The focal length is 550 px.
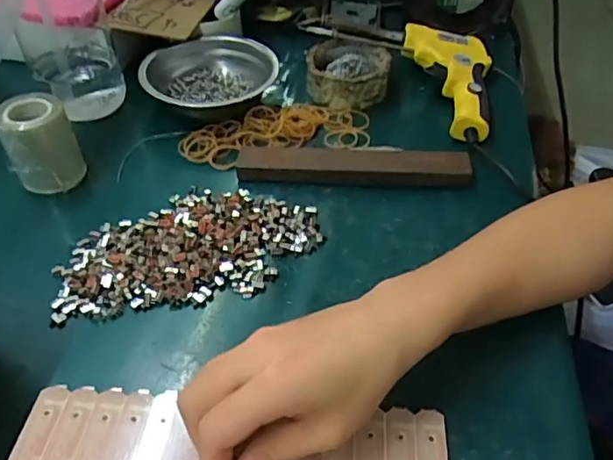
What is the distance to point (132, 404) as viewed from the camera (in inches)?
12.90

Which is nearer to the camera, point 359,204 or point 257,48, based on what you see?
point 359,204

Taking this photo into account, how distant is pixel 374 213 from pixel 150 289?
0.18 meters

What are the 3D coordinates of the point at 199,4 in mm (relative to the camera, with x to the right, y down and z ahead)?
(-118, -248, 616)

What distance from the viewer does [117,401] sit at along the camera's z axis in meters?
0.33

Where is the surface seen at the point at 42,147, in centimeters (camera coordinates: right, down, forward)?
(-20.5, -6.4, 43.7)

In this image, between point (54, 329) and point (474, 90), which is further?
point (474, 90)

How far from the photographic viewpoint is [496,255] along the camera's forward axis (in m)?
0.33

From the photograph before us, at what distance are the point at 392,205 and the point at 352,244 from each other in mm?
57

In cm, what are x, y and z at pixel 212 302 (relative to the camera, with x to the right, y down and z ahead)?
(-6.5, 5.0, 38.4)

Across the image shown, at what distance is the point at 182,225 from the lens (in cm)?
42.2

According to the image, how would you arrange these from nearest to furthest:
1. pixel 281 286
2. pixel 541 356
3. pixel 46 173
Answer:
pixel 541 356 → pixel 281 286 → pixel 46 173

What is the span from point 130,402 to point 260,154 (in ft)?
0.76

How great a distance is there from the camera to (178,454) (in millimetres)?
303

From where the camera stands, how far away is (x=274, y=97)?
571mm

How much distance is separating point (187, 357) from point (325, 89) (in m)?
0.30

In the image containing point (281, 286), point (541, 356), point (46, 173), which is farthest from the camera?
point (46, 173)

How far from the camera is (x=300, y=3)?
2.300ft

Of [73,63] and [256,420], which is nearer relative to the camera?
[256,420]

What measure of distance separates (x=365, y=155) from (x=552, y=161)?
2.018 feet

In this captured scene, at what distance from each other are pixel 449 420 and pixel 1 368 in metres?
0.29

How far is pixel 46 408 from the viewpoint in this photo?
1.076 ft

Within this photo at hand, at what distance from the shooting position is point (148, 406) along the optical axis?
0.33 m
